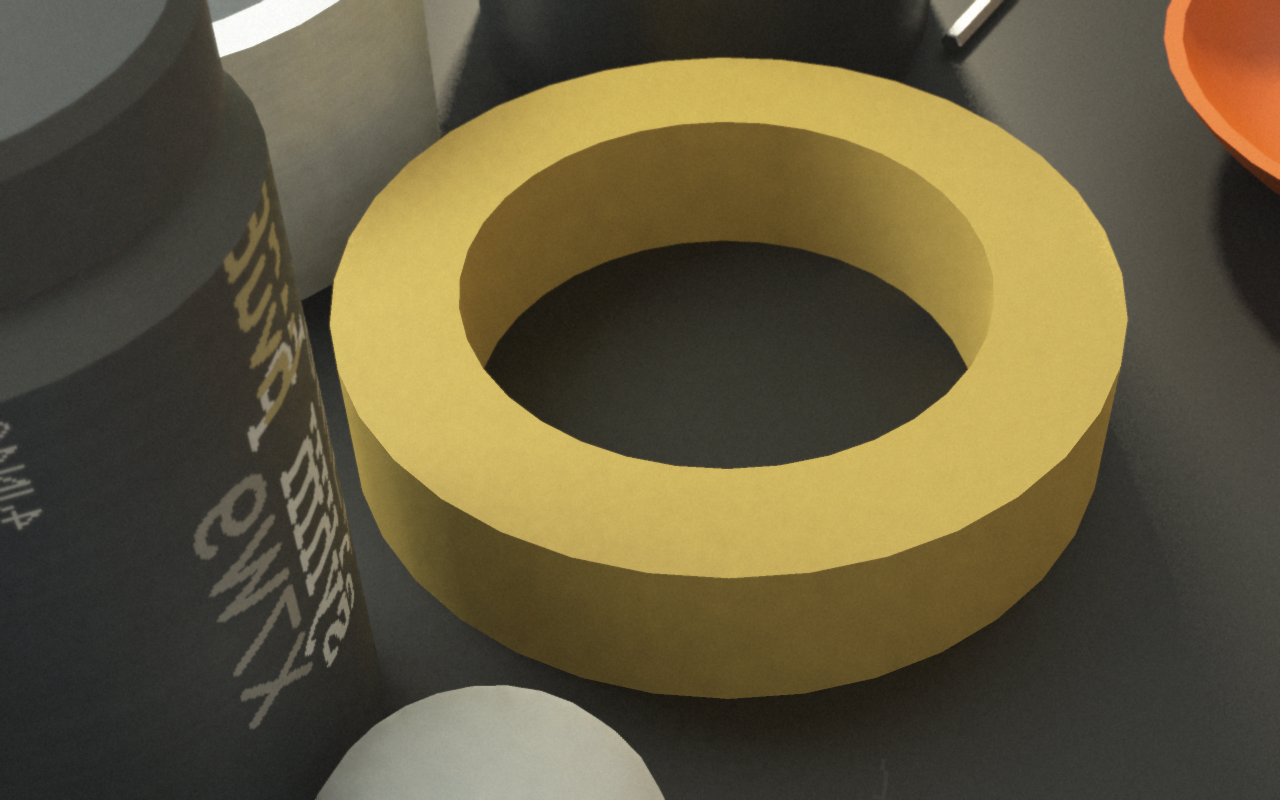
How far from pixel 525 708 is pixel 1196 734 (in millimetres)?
92

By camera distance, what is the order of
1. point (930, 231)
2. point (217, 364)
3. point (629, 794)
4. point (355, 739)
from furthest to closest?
point (930, 231), point (355, 739), point (629, 794), point (217, 364)

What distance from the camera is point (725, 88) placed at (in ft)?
0.946

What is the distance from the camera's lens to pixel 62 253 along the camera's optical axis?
14.3 centimetres

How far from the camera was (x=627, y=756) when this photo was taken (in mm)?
186

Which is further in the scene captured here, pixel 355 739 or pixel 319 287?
pixel 319 287

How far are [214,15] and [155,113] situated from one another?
206mm

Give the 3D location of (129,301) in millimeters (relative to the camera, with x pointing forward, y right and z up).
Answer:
(150, -43, 8)

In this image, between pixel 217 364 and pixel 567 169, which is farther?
pixel 567 169

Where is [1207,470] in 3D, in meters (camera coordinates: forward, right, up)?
(0.257, 0.082, -0.010)

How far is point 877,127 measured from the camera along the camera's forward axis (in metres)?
0.279

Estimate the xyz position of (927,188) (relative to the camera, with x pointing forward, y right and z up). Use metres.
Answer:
(0.270, 0.044, 0.032)

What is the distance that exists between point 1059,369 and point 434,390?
0.275ft

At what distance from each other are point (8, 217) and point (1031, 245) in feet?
0.523

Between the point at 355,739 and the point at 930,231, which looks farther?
the point at 930,231

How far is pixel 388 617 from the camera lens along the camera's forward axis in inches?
9.53

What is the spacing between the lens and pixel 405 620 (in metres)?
0.242

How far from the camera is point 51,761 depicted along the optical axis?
6.88 inches

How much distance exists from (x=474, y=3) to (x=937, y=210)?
4.95 inches

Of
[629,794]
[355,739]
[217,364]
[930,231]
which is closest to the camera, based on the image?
[217,364]

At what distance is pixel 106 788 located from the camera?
0.180 m

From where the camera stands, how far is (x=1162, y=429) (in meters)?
0.263

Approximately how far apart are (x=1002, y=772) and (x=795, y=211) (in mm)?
106
